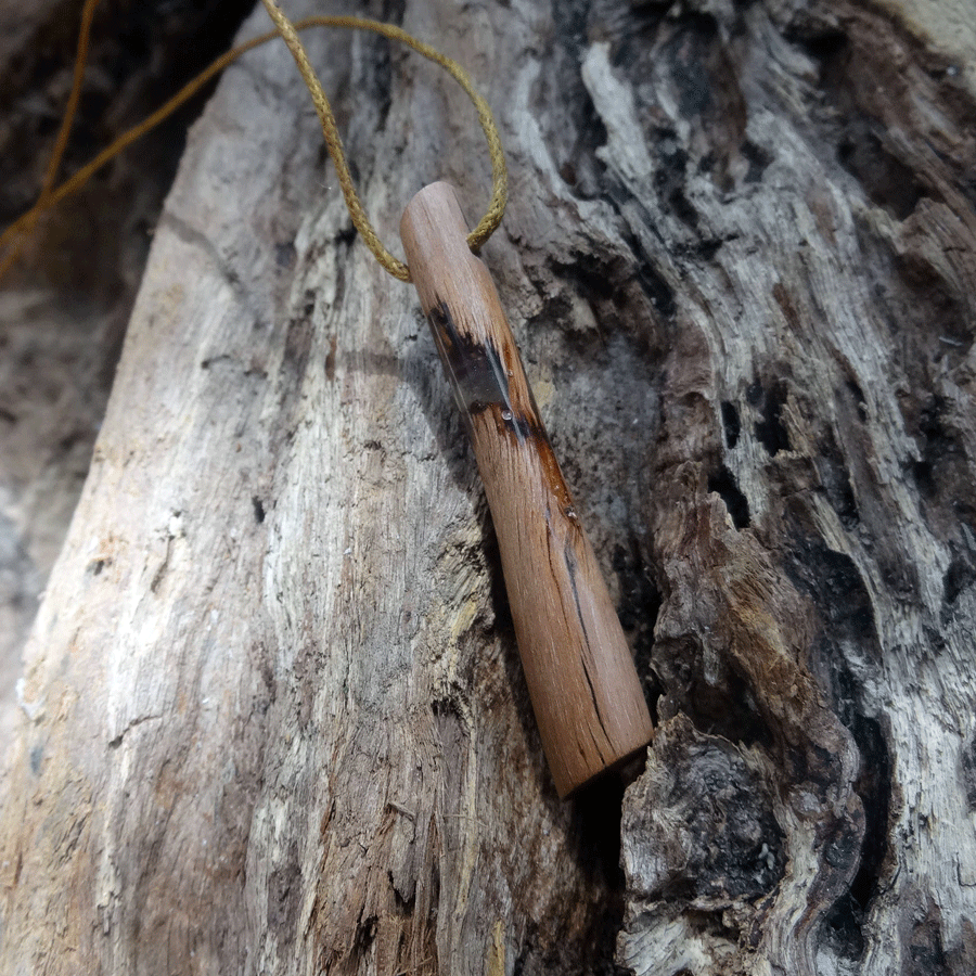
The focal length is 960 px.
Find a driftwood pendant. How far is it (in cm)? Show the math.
Position in the image: (526, 509)
Opposite edges: (426, 188), (608, 765)
Size in pixels = √((608 - 426)² + (765 - 188)²) = 605 px
Physical size ≈ 5.0 cm
Depth = focal length × physical size / size in pixels = 960 × 5.0 / 605 = 7.9 cm
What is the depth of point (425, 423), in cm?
9.2
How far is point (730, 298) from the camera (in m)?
0.092
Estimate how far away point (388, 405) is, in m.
0.094
